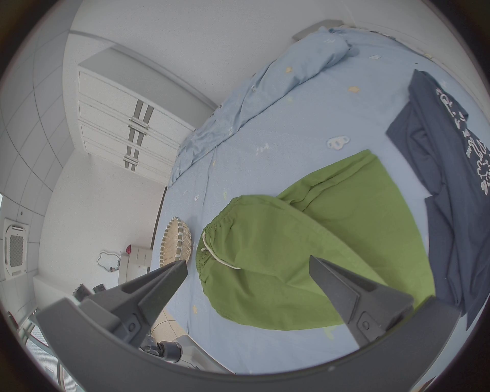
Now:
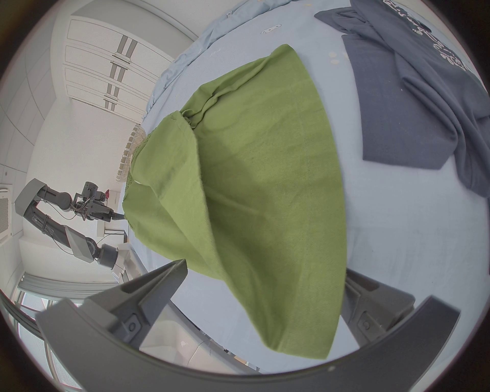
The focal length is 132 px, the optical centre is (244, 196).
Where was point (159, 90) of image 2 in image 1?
[185, 164]
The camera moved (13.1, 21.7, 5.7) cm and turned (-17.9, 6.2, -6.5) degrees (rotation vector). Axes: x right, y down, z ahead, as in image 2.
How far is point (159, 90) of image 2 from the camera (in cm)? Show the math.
In image 1: (185, 164)
Lens distortion: too large to triangulate
Depth by eye ≈ 69.1 cm
